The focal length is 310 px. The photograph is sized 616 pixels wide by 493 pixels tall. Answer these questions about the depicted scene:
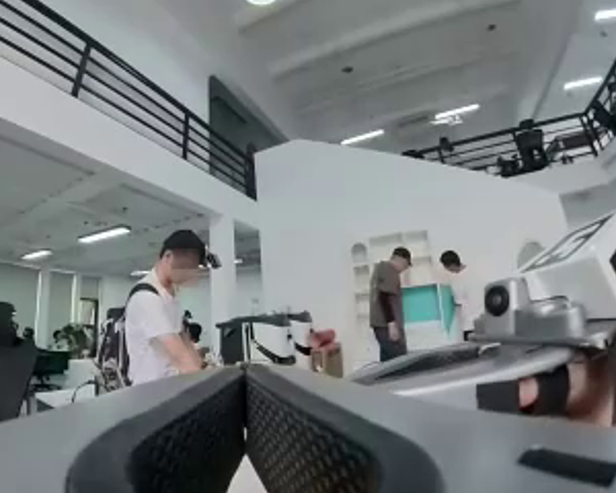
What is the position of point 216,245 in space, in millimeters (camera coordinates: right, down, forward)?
(-1128, -6, 3722)

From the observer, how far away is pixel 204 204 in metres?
3.465

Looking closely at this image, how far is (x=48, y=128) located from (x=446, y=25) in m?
6.593

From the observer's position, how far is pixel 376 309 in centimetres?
369.4

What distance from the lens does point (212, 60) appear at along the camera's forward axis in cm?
417.4

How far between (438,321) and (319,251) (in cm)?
174.5

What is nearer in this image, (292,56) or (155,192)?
(155,192)

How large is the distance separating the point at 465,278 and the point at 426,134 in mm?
5851

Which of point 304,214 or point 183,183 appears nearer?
point 183,183

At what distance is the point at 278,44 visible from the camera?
5.071 m

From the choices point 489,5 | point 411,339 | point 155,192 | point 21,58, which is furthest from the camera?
point 489,5

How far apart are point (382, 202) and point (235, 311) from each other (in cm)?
237.8

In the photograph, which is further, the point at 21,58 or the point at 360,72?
the point at 360,72

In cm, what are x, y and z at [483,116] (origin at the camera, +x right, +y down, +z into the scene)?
(479.8, -336.1, 761.4)

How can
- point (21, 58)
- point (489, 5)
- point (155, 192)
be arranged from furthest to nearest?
point (489, 5) > point (155, 192) > point (21, 58)

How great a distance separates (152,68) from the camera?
3.154 metres

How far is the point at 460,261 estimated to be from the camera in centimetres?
370.1

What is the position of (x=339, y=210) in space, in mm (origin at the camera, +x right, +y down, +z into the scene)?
(446, -495, 4316)

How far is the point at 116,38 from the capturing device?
2.553 m

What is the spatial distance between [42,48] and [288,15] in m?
4.127

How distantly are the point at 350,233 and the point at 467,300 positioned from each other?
167.7 cm

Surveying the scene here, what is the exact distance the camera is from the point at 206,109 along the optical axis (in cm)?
422.5

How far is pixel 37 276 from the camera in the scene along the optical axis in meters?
4.760
